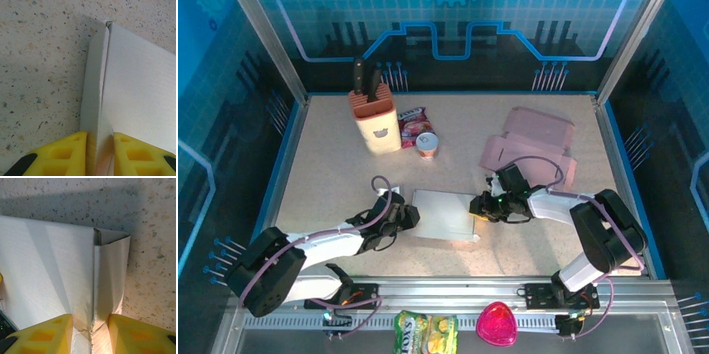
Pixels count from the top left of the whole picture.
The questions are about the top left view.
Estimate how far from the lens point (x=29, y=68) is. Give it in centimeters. I'd estimate 9.9 cm.
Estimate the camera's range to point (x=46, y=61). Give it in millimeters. About 104 mm.
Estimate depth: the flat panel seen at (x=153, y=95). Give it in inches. I'd say 4.5 in.
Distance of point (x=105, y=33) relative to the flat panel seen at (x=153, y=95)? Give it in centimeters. Looks like 6.3 cm.
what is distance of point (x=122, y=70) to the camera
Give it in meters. That's 0.101 m.
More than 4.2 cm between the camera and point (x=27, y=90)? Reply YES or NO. YES
